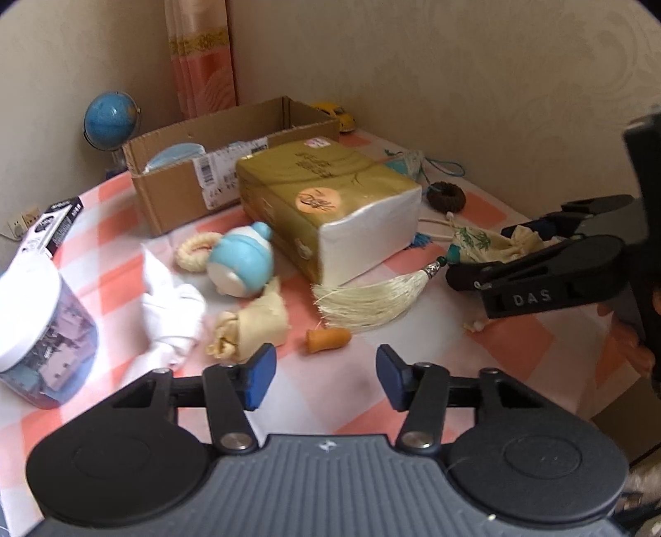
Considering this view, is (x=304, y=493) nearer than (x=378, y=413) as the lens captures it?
Yes

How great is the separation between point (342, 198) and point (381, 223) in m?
0.034

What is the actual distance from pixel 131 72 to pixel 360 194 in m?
1.196

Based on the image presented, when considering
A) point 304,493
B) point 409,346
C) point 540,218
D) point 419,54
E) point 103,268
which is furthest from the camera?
point 419,54

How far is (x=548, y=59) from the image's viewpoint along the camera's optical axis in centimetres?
18.7

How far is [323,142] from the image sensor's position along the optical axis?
26.8 cm

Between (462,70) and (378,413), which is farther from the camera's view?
(462,70)

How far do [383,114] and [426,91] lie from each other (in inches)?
3.62

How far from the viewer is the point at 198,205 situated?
0.274m

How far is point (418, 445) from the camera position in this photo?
2.29 inches

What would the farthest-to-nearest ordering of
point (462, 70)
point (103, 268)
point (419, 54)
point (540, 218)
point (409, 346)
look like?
point (419, 54) → point (462, 70) → point (103, 268) → point (540, 218) → point (409, 346)

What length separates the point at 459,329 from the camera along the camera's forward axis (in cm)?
19.5

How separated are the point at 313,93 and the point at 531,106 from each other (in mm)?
411

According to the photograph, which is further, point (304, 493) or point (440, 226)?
point (440, 226)

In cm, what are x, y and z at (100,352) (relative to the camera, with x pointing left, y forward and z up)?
(17.2, 18.3, -5.7)

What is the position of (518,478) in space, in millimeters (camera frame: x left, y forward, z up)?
(-37, 42, -39)

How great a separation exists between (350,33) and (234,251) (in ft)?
1.385

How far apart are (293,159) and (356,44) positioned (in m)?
0.308

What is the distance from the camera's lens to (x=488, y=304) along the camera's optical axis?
152 mm

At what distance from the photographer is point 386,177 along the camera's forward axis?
220 mm

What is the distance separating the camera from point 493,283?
0.154m

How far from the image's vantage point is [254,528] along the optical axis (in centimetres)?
3.7

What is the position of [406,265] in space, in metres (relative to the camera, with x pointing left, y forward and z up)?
(-0.063, 0.239, 0.010)
